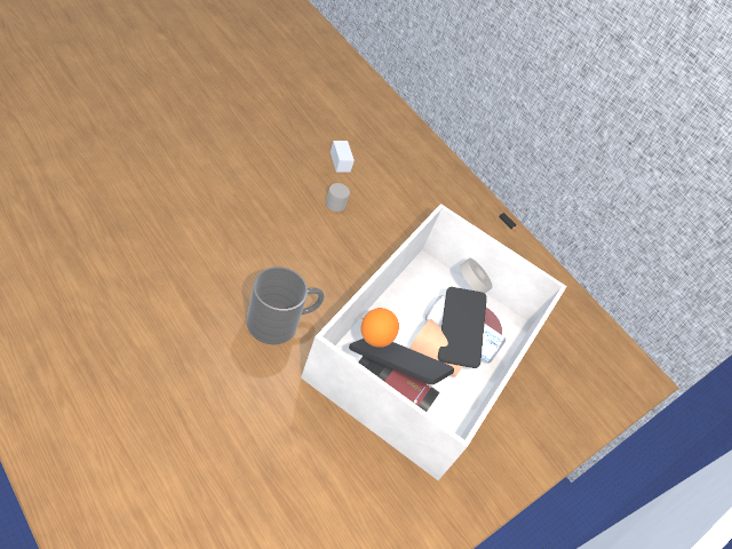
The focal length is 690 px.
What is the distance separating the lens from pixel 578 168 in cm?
154.1

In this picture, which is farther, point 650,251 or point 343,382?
point 650,251

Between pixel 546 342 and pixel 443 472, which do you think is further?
pixel 546 342

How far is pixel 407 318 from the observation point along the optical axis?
46.90 inches

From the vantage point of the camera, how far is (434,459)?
994 mm

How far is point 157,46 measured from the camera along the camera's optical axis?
58.36 inches

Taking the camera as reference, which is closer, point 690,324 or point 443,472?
point 443,472

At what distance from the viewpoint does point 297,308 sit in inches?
40.84

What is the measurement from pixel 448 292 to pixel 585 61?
0.64 m

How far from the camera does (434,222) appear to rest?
1.23 m

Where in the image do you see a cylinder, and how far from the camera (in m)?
(337, 197), 1.282 m

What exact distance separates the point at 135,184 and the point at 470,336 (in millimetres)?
649

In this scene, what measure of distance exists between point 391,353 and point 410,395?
0.07 meters

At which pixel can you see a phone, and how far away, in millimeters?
[405,360], 1028 millimeters

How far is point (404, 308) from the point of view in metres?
1.20

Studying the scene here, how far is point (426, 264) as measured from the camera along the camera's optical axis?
128.0 cm

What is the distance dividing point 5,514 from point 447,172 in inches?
48.47

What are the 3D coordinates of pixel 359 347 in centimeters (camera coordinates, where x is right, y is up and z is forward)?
(-1.0, -11.1, 105.0)

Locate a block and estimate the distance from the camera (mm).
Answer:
[342,156], 1364 mm

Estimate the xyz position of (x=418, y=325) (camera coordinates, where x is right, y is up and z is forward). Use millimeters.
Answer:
(90, -88, 1188)
